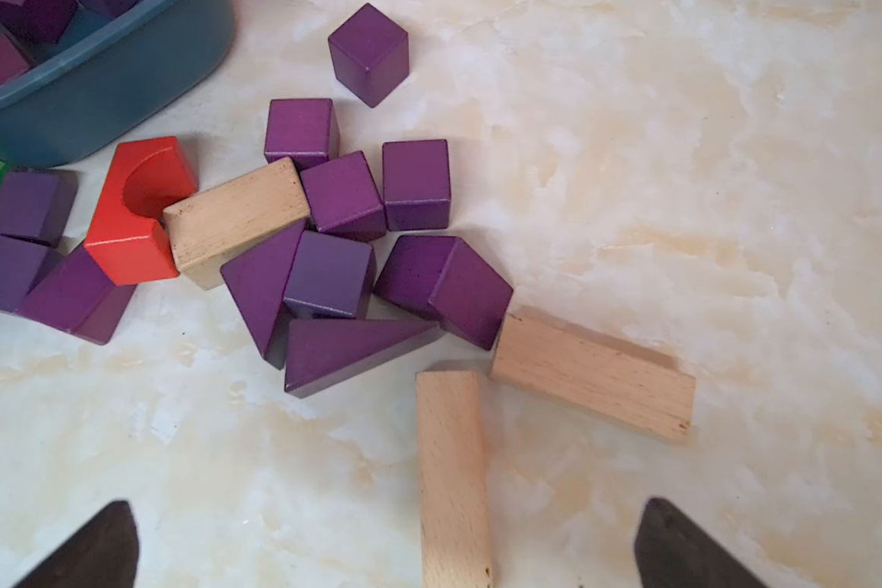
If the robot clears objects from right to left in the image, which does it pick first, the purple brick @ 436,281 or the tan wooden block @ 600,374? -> the tan wooden block
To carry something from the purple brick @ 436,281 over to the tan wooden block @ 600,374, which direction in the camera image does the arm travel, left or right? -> right
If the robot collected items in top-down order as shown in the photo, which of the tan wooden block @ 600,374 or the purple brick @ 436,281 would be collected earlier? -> the purple brick
